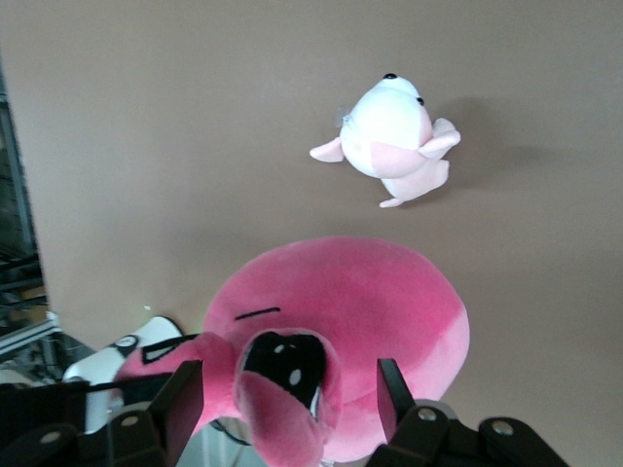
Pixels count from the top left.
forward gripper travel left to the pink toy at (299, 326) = 38 mm
